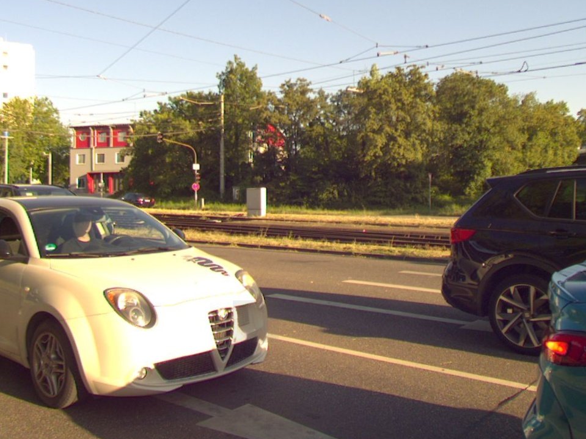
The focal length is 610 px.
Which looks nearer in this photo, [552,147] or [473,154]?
[473,154]

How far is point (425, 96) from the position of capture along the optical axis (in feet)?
161

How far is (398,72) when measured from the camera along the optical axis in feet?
158

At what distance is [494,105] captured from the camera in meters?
48.5

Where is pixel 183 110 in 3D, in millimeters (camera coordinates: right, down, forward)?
(-13368, -13005, 74266)

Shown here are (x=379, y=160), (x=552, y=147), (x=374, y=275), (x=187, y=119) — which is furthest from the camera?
(x=187, y=119)

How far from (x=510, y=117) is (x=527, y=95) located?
3600cm

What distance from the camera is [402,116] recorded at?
46.5 meters

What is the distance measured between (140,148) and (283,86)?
19.9 m

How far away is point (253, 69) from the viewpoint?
6034cm

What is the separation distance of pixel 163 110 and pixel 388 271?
56788 millimetres

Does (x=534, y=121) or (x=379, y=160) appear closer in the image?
(x=379, y=160)

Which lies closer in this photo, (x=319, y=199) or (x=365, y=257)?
(x=365, y=257)

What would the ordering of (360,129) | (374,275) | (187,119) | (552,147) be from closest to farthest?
1. (374,275)
2. (360,129)
3. (552,147)
4. (187,119)

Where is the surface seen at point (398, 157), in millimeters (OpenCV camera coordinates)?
(7877, -4529, 45067)

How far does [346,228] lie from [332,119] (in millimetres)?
36459

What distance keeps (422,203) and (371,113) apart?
7.87 metres

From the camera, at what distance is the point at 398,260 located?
1334cm

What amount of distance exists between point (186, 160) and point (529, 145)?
3336 cm

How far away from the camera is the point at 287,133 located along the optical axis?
55534 mm

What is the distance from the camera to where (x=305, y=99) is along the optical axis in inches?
2237

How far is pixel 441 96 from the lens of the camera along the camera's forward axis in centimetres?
4896

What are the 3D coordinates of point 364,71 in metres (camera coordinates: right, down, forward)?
(5.96, -11.90, 49.75)
